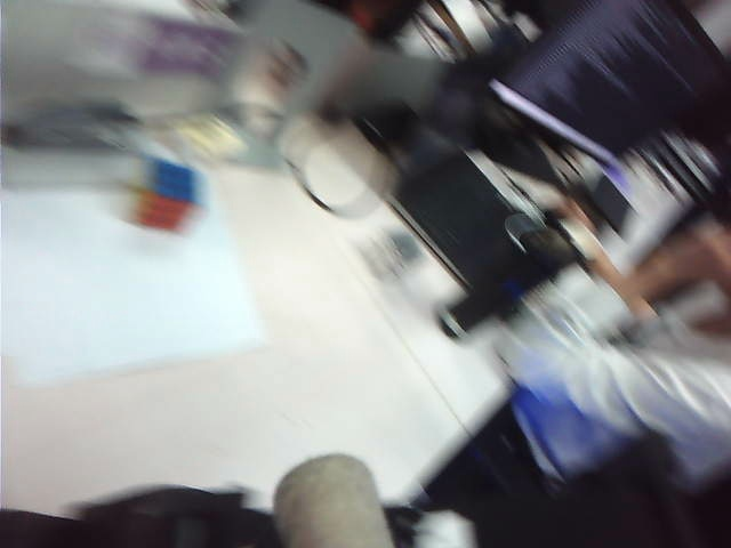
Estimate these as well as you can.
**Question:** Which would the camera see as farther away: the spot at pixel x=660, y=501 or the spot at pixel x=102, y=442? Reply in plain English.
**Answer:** The spot at pixel x=102, y=442 lies farther out.

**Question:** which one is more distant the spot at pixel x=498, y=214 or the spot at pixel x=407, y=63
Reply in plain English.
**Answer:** The farther one is the spot at pixel x=498, y=214.

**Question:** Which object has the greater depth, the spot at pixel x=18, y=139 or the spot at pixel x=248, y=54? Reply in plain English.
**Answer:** The spot at pixel x=248, y=54 is more distant.

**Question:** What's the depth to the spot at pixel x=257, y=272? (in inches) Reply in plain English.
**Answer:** The camera is 26.0 inches from the spot at pixel x=257, y=272.

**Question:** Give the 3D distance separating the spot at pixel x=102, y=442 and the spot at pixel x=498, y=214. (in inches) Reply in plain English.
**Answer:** About 36.4 inches apart.

